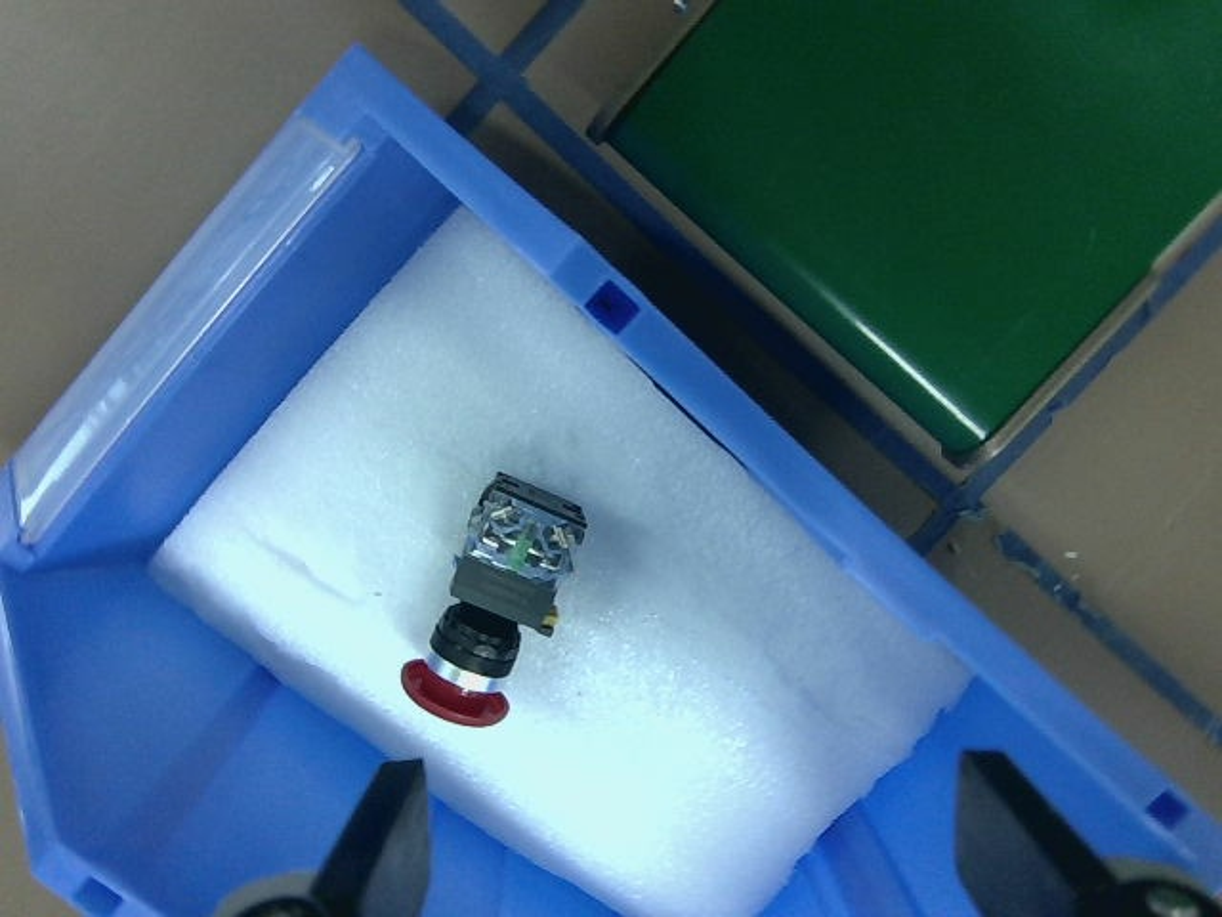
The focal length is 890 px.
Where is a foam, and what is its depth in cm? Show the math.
Pixel: (722, 688)
Endpoints: (301, 383), (808, 844)
Span in pixels = √((808 - 301)² + (844 - 383)²) = 685 px
Physical span ≈ 26.5 cm
Depth = focal length · physical span / span in pixels = 890 · 26.5 / 685 = 34.4 cm
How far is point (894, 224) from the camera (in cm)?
28.3
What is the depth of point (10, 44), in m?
0.306
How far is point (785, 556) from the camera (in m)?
0.330
